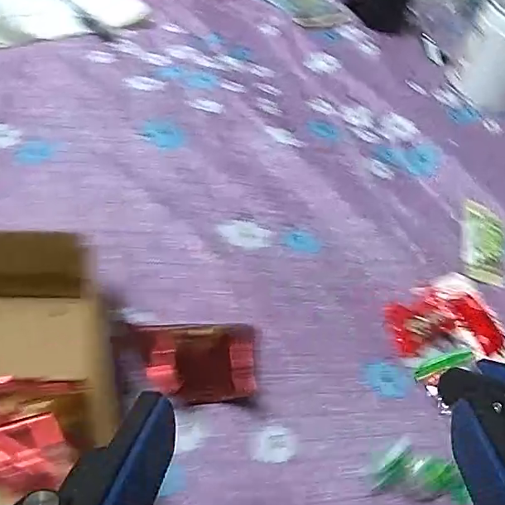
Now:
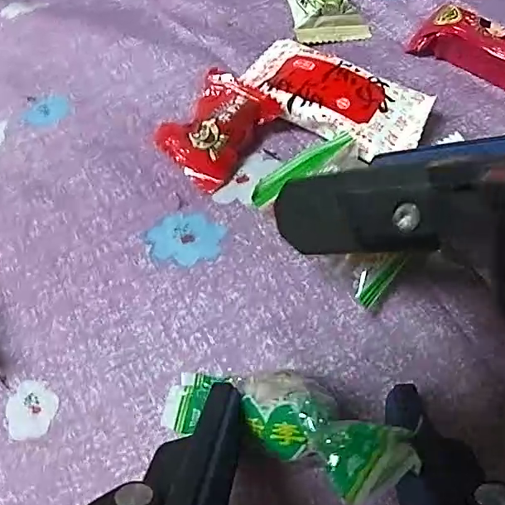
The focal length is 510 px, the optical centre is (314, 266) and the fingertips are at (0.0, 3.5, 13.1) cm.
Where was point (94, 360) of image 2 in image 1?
[323, 429]
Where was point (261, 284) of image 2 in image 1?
[425, 422]
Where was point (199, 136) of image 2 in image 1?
[414, 323]
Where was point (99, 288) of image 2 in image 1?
[331, 387]
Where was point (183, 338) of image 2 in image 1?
[378, 435]
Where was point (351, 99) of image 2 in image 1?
[488, 339]
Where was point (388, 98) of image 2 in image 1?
out of view
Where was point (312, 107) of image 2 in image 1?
[468, 333]
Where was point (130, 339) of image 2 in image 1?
[347, 425]
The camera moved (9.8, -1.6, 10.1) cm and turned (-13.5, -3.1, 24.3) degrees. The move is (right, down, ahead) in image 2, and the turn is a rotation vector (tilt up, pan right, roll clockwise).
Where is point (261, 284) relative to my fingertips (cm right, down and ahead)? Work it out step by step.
Same point in image 1: (425, 422)
Lens distortion: small
Corrected for the turn = (425, 422) rotated by (13.5, 3.1, -24.3) degrees = (479, 239)
Parallax in x = 479 - 261 = 218 px
Pixels from centre = 479 - 314 = 165 px
Depth = (focal length * move right - pixels from centre * move ahead) / parallax = (510 * 9.8 - 165 * 10.1) / 218 = (4998 - 1666.5) / 218 = 3331.5 / 218 = 15.3 cm
Right of the camera = (x - centre x) * depth / focal length = (261 - 314) * 15.3 / 510 = -1.6 cm
Down from the camera = (y - centre y) * depth / focal length = (284 - 266) * 15.3 / 510 = 0.5 cm
Offset = (right, down, depth) - fingertips = (-1.6, 0.5, 15.3) - (0.0, 3.5, 13.1) = (-1.6, -3.0, 2.2) cm
Between the fingers? no
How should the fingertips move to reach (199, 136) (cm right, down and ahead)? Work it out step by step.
Same point in image 1: (414, 323)
Lens distortion: small
Corrected for the turn = (414, 323) rotated by (13.5, 3.1, -24.3) degrees = (433, 152)
Parallax in x = 433 - 199 = 234 px
Pixels from centre = 433 - 314 = 119 px
Depth = (focal length * move right - pixels from centre * move ahead) / parallax = (510 * 9.8 - 119 * 10.1) / 234 = (4998 - 1201.9) / 234 = 3796.1 / 234 = 16.2 cm
Right of the camera ≈ -3.8 cm
Down from the camera ≈ -4.3 cm
Offset = (right, down, depth) - fingertips = (-3.8, -4.3, 16.2) - (0.0, 3.5, 13.1) = (-3.8, -7.8, 3.1) cm
Between the fingers? no
